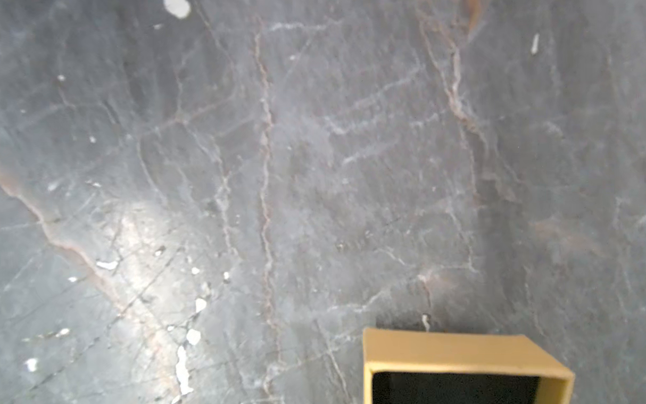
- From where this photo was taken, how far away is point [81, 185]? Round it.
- 11 cm
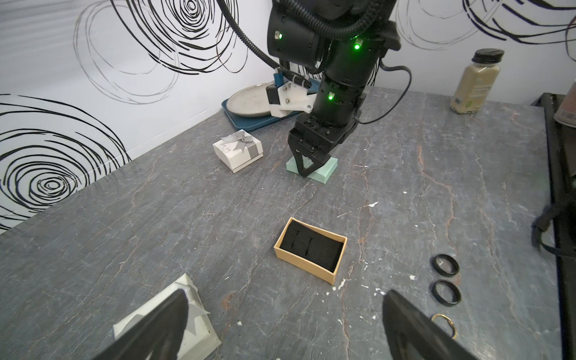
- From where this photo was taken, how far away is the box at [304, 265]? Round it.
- 24 cm
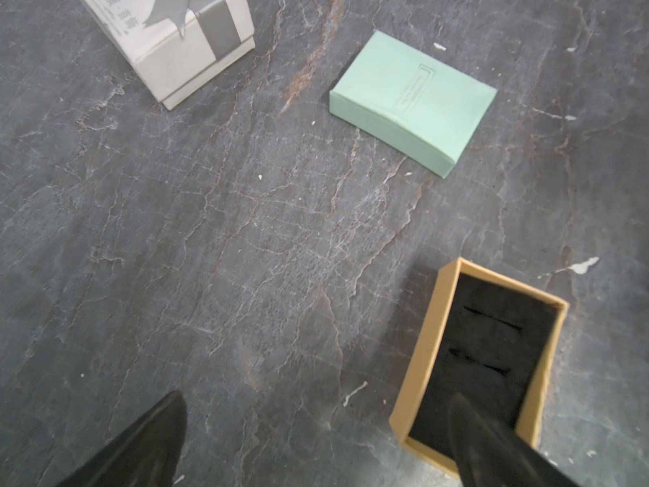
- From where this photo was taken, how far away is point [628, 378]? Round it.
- 13 cm
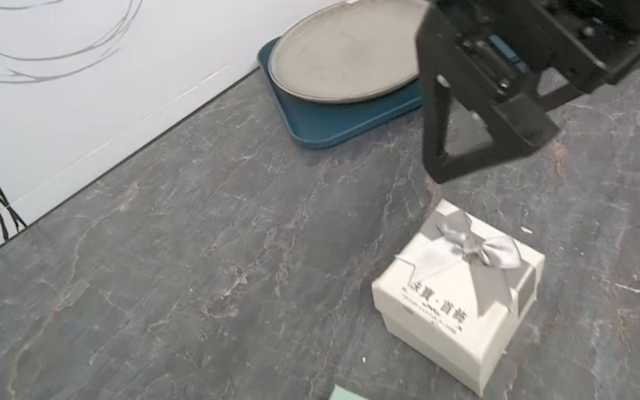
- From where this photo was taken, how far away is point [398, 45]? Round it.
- 50 cm
